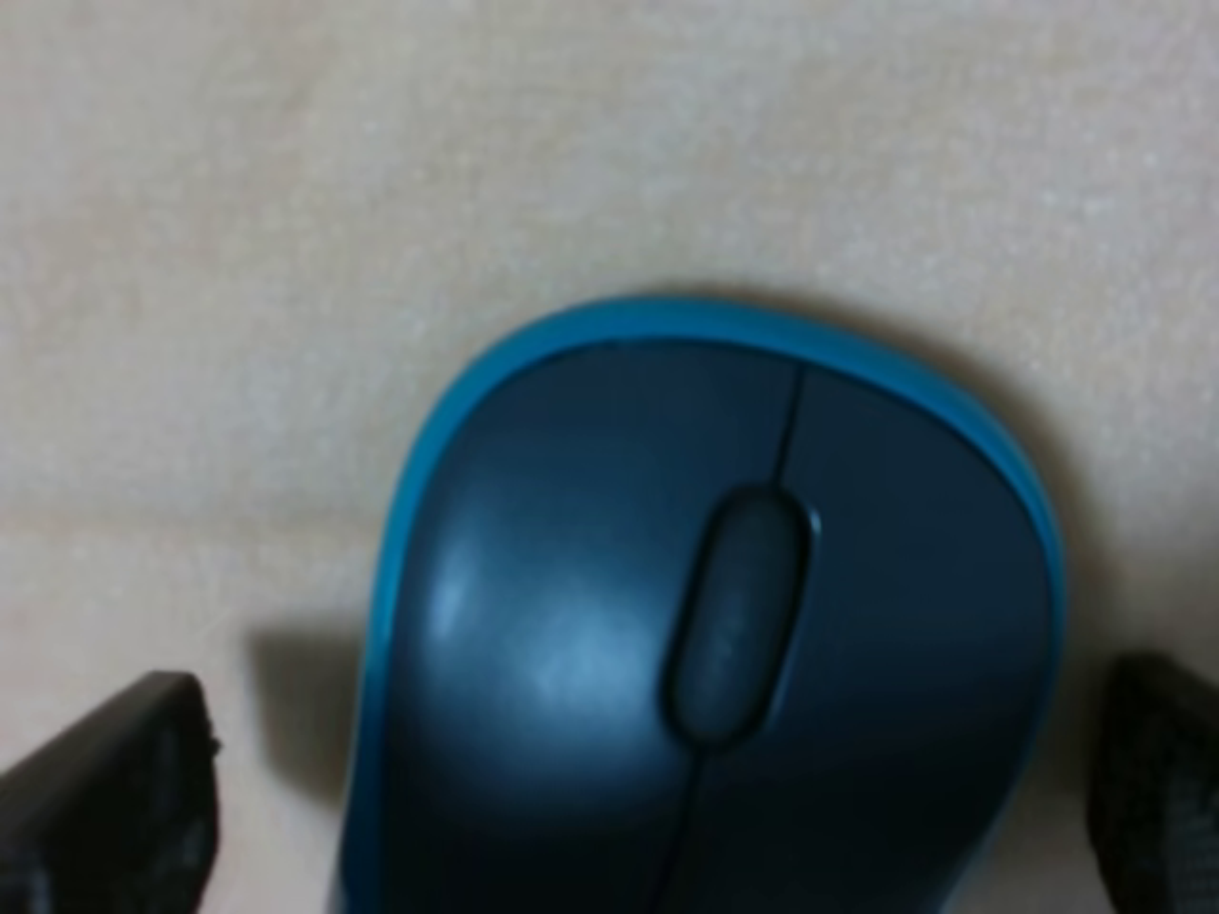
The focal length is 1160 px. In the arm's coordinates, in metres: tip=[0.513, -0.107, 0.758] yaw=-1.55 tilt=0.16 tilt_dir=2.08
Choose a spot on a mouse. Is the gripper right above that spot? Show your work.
Mouse: at (713, 648)
Spot straight below the gripper: (636, 748)
Offset right in the picture ≈ 0.006 m
Offset up in the picture ≈ 0.024 m
Picture right, in the arm's axes = (cos(yaw), sin(yaw)) = (cos(-1.55), sin(-1.55)) = (0.021, -1.000)
Picture up, in the arm's axes = (-sin(yaw), cos(yaw)) = (1.000, 0.021)
Move = offset right × picture right + offset up × picture up = 0.006 × (0.021, -1.000) + 0.024 × (1.000, 0.021) = (0.024, -0.005) m
Target = tip + move = (0.513, -0.107) + (0.024, -0.005) = (0.537, -0.112) m
Length of the move = √(0.024² + (-0.005)²) = 0.025 m
Lined up (within 0.02 m)? 0.025 ≥ 0.02, so no
